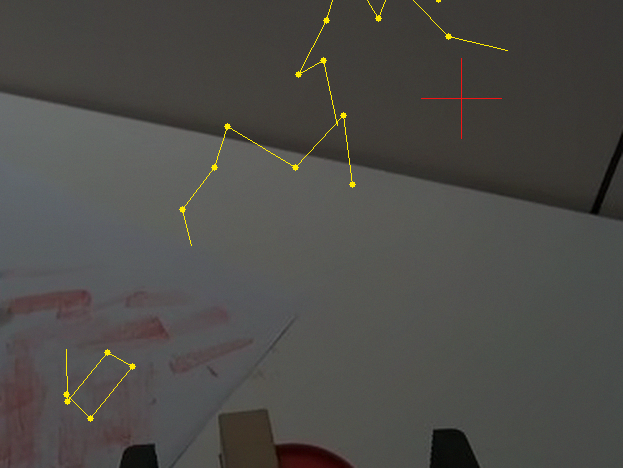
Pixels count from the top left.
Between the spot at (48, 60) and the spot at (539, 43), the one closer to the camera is the spot at (539, 43).
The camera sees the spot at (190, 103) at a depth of 46.3 centimetres.
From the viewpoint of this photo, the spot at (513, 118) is 39.1 centimetres away.
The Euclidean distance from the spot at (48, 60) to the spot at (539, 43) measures 33.7 centimetres.
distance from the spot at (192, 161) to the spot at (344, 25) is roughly 12.9 centimetres
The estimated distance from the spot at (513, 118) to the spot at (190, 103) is 21.6 centimetres.
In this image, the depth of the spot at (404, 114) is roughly 41.4 centimetres.
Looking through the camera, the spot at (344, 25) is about 39.1 centimetres away.
